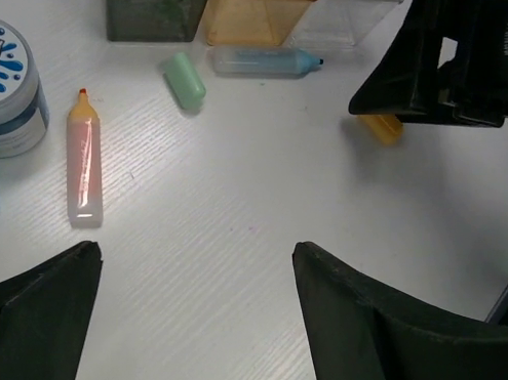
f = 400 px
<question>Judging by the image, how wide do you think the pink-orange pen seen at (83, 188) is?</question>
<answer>About 23 mm across.</answer>
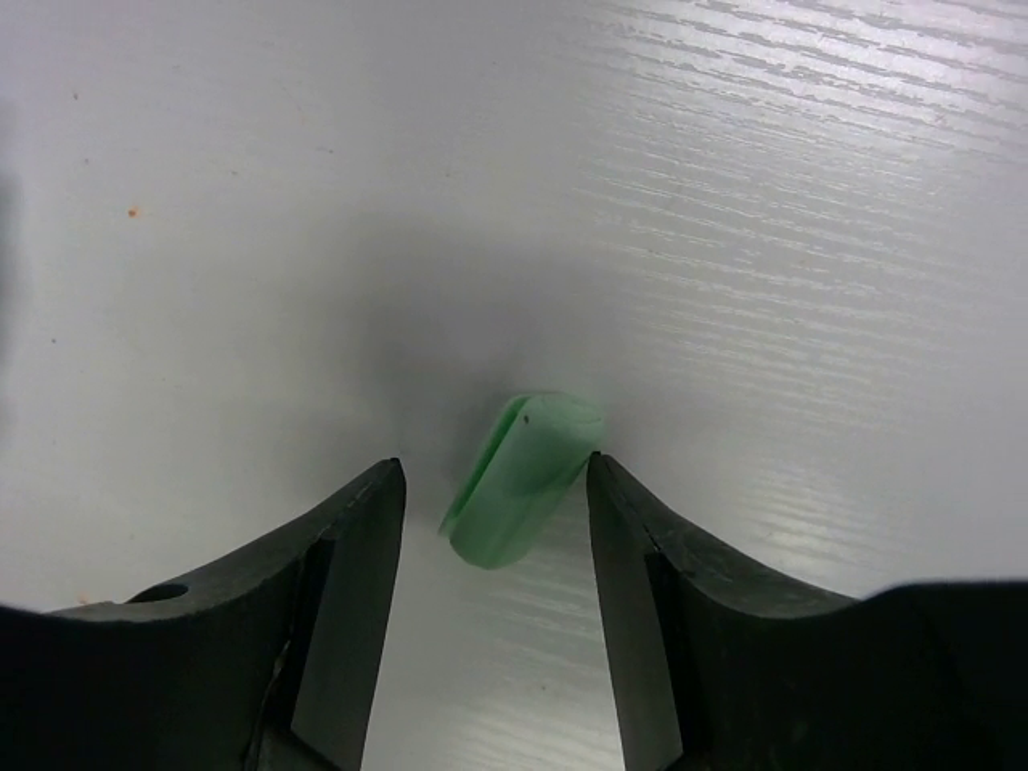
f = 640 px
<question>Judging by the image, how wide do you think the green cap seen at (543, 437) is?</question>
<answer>About 21 mm across.</answer>
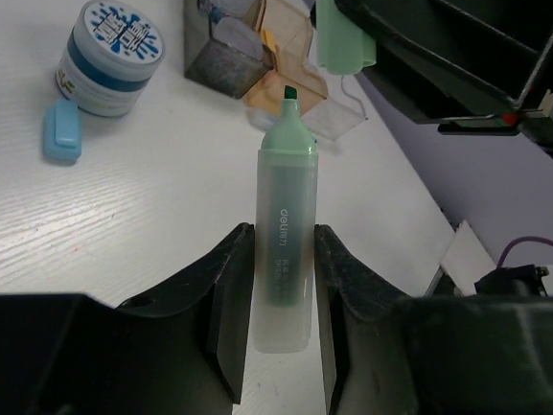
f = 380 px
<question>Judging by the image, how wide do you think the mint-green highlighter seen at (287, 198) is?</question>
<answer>About 22 mm across.</answer>
